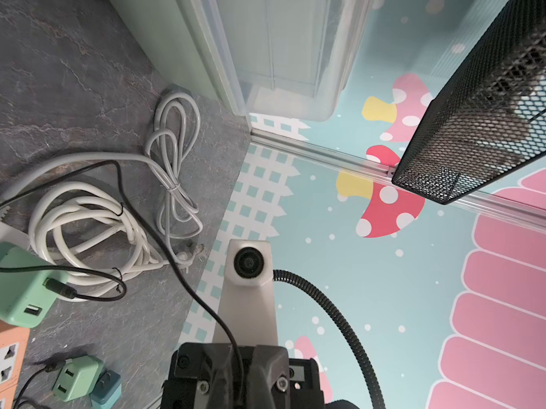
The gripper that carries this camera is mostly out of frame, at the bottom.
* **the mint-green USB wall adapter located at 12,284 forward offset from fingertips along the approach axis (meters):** 0.08
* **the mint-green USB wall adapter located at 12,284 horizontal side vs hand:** left
